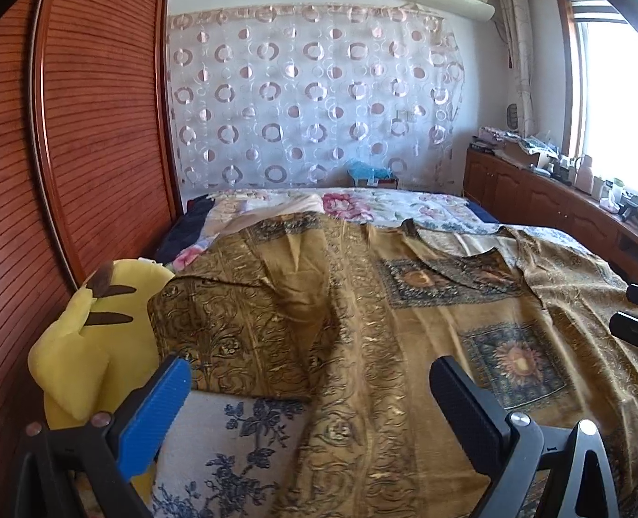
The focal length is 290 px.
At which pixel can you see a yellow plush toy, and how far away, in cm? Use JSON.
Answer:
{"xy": [92, 339], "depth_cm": 30.5}

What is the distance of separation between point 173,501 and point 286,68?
85.31 inches

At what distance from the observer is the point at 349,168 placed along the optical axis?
2.080 meters

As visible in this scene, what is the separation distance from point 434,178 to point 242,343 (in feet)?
7.467

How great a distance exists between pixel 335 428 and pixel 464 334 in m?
0.151

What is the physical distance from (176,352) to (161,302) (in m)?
0.054

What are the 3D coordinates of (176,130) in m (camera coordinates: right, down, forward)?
(-1.053, -0.988, 1.790)

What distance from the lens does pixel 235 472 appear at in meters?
0.128

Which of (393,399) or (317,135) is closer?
(393,399)

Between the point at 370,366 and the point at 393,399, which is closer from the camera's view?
the point at 393,399

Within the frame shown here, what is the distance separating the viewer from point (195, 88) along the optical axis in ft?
5.422

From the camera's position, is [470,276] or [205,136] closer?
[470,276]

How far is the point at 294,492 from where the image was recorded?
10.4 cm

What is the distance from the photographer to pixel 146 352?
35.9 centimetres

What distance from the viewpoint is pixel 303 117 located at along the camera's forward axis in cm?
186.2

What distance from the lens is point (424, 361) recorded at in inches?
7.83

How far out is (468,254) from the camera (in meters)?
0.350

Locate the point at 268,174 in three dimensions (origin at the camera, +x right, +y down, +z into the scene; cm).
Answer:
(-37.3, -63.4, 204.7)

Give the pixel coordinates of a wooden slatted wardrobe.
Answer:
(83, 131)
